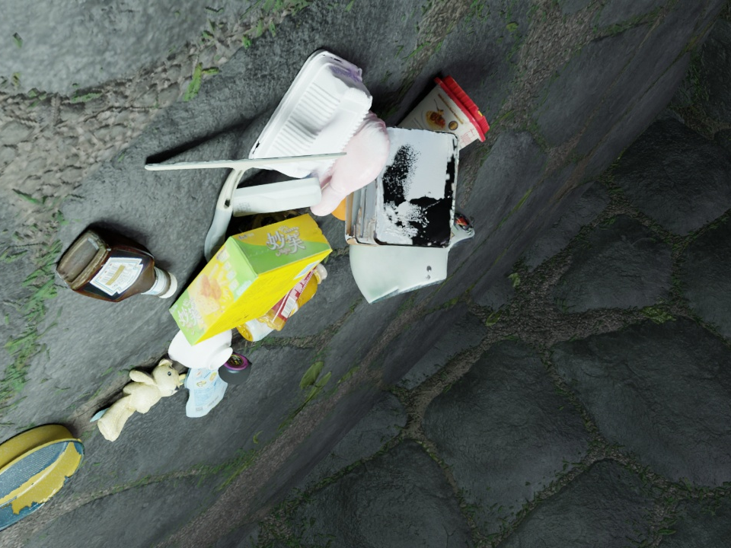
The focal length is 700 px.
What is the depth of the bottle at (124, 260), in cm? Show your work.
Edges: (66, 251), (174, 293)
Physical size ≈ 14.1 cm
Size in pixels = √((174 - 66)² + (293 - 251)²) = 116 px
Depth = focal length · physical size / size in pixels = 700 · 14.1 / 116 = 85.1 cm
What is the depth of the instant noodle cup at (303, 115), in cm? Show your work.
Edges: (353, 64), (283, 174)
Physical size ≈ 17.2 cm
Size in pixels = √((353 - 283)² + (174 - 64)²) = 130 px
Depth = focal length · physical size / size in pixels = 700 · 17.2 / 130 = 92.6 cm
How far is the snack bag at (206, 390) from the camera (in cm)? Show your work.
Edges: (204, 367), (204, 416)
Physical size ≈ 9.0 cm
Size in pixels = 416 - 367 = 49 px
Depth = focal length · physical size / size in pixels = 700 · 9.0 / 49 = 128.6 cm
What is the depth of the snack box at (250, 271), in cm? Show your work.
Edges: (183, 334), (311, 216)
Physical size ≈ 25.2 cm
Size in pixels = √((311 - 183)² + (334 - 216)²) = 174 px
Depth = focal length · physical size / size in pixels = 700 · 25.2 / 174 = 101.4 cm
